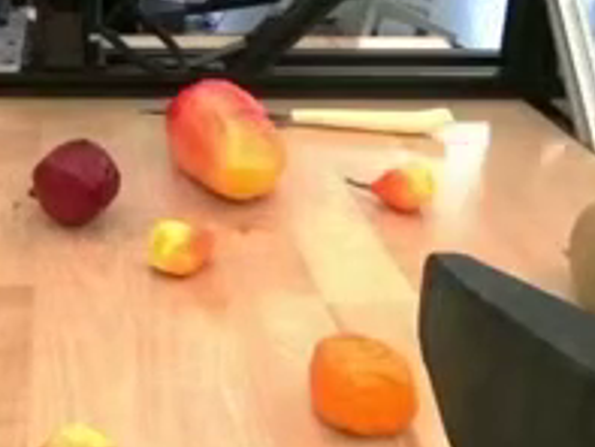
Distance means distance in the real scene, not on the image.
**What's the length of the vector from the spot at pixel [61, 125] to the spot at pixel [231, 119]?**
My estimate is 6 inches.

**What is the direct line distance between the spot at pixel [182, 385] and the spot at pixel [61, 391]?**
It's about 2 inches.

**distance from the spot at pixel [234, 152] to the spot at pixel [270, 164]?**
Close to 1 inch.

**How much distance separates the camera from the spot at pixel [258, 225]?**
Its depth is about 22 inches.

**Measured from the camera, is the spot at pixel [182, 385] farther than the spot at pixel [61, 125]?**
Nope.

